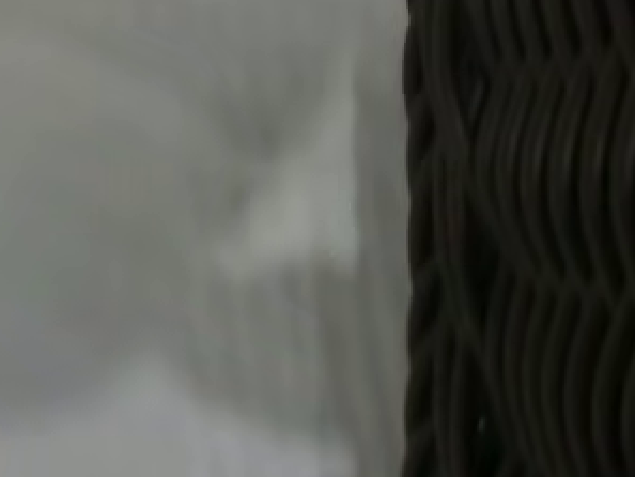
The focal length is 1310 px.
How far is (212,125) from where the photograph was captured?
245 millimetres

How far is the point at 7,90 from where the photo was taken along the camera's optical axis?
0.824 feet

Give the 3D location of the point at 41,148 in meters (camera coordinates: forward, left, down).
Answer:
(0.249, 0.053, -0.017)

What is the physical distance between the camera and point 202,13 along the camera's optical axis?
0.25m

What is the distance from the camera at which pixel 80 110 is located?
24.9 centimetres

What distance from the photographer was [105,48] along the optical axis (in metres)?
0.25

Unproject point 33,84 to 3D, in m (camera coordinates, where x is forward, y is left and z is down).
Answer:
(0.251, 0.055, -0.030)

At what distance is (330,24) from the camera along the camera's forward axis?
0.24 m

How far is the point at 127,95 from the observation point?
24.8 centimetres

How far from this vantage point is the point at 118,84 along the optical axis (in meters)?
0.25

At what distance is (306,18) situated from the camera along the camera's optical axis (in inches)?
9.64
